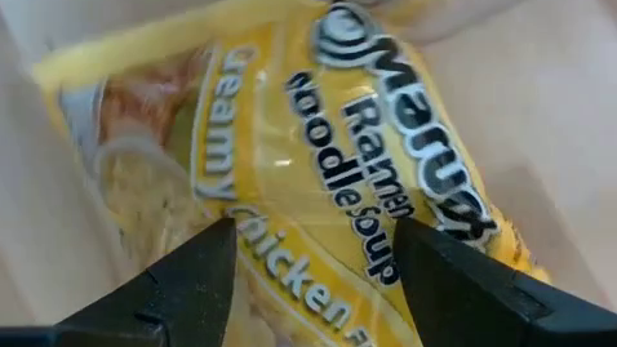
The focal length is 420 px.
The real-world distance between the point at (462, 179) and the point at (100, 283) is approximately 12.7 centimeters.
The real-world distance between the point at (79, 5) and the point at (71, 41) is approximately 1.4 centimeters.
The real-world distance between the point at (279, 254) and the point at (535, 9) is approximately 11.0 centimeters.
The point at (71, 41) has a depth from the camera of 14.8 centimeters.
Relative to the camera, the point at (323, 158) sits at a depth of 9.5 centimeters.
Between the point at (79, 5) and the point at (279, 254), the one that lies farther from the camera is the point at (79, 5).
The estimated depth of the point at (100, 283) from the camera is 14.7 centimeters.
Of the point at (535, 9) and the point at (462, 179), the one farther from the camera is the point at (535, 9).
